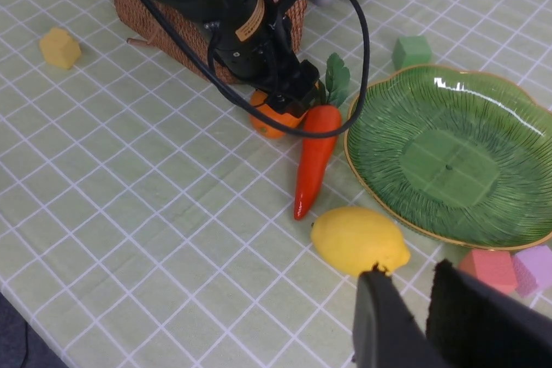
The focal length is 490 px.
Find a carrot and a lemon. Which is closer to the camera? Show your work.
Carrot: at (324, 117), depth ~ 55.8 cm
Lemon: at (355, 235), depth ~ 45.1 cm
Comparison: 45.1 < 55.8
Closer to the camera: lemon
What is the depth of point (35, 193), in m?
0.559
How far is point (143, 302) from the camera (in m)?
0.483
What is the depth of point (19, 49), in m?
0.700
